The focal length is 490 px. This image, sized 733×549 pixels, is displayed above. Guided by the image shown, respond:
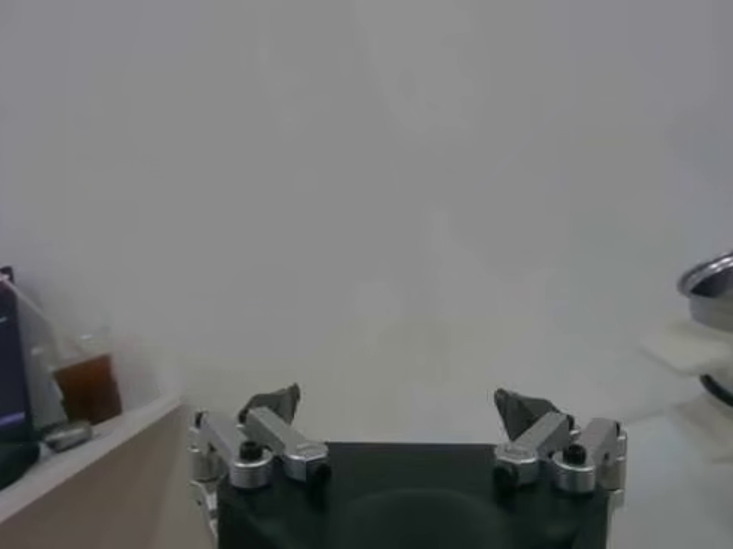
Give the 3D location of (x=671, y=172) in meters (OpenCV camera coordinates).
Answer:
(0.379, -0.127, 0.601)

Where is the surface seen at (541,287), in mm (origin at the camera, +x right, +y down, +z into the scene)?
(226, 17, 630)

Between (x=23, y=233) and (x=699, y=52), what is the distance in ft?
3.049

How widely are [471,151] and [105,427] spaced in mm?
576

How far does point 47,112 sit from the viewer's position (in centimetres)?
70.0

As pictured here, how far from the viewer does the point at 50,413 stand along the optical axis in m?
0.685

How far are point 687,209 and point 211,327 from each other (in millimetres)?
640

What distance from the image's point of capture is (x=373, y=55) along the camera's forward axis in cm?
63.8

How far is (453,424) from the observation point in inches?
25.80

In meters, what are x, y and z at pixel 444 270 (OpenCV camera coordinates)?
(0.102, -0.005, 0.644)

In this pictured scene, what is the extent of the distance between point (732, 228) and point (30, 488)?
2.675 ft

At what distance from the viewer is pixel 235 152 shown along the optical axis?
669 mm

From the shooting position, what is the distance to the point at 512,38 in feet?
2.017

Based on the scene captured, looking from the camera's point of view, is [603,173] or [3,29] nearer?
[603,173]

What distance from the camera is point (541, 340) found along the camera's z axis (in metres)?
0.635

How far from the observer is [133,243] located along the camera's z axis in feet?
2.275

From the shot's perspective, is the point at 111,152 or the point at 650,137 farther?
the point at 111,152

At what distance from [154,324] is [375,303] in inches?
12.36

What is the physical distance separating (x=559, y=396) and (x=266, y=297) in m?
0.411

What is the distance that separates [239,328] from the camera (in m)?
0.682

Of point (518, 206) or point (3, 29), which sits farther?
point (3, 29)
